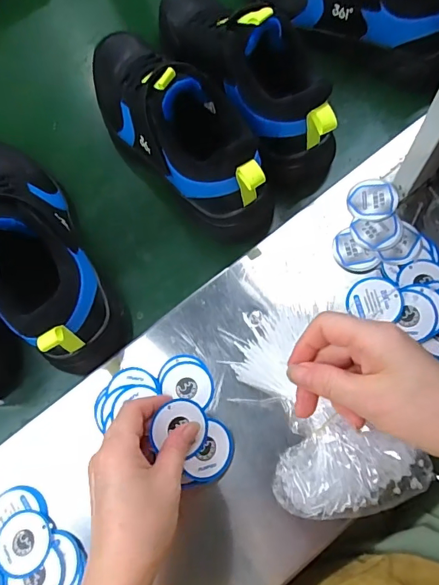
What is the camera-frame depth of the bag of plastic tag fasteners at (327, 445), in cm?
36.7
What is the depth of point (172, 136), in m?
0.40
